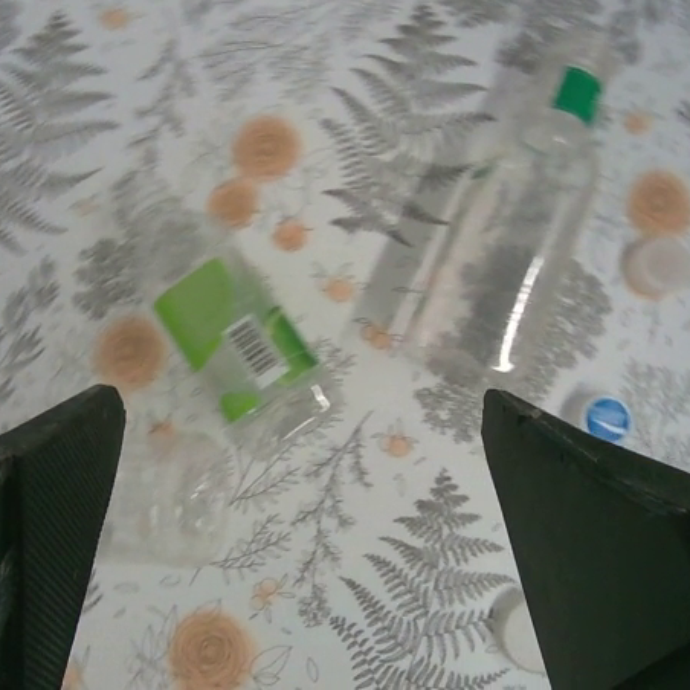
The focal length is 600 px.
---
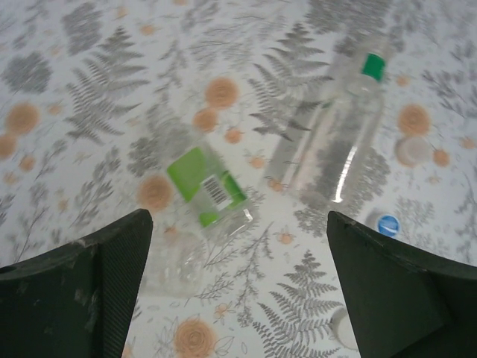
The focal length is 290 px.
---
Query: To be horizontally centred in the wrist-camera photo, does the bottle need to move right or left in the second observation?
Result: left
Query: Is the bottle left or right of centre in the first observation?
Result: right
